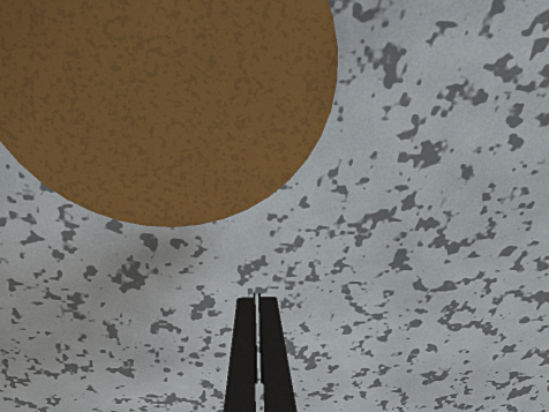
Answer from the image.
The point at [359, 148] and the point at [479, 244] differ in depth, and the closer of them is the point at [359, 148].
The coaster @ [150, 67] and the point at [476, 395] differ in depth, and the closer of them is the coaster @ [150, 67].
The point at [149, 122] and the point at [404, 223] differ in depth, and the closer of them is the point at [149, 122].
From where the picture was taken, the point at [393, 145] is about 16 cm away.
